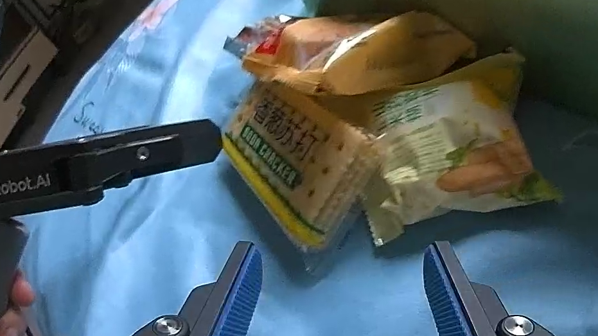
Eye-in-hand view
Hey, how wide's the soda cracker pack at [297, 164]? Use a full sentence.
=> The span of the soda cracker pack at [297, 164] from edge to edge is 52 mm.
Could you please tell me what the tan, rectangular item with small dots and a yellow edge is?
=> It is a pack of soda crackers.
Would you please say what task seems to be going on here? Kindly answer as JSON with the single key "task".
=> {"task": "picking up packaged snacks"}
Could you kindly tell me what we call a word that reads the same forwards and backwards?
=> A palindrome
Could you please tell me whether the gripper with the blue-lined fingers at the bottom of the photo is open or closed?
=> The gripper is open.
